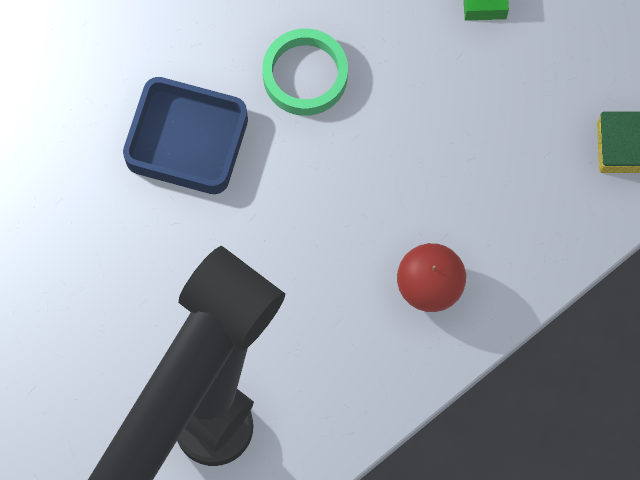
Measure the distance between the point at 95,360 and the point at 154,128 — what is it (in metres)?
0.276

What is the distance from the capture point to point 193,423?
177.8cm

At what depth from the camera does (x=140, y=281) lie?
1969mm

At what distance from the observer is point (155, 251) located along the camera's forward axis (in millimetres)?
1979

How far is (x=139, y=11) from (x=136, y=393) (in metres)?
0.453

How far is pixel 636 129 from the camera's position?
1.985 metres

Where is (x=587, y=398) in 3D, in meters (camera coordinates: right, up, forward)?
(0.385, -0.228, 2.541)

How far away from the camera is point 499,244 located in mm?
1981

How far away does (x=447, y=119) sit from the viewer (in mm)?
2023

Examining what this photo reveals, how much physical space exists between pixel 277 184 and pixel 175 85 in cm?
16.1

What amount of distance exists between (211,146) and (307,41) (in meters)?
0.166

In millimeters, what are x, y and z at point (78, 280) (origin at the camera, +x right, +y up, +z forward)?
(-269, -45, 1970)

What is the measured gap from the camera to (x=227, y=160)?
6.483ft

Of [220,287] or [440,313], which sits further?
[440,313]

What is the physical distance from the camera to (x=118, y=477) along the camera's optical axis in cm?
154.6

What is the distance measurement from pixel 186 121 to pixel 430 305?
0.358 m

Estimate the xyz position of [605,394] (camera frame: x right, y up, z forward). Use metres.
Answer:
(0.411, -0.222, 2.543)

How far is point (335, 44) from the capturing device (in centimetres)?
202.3

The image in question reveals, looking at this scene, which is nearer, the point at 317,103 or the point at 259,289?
the point at 259,289

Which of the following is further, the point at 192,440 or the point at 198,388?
the point at 192,440

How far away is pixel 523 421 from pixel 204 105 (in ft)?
2.560
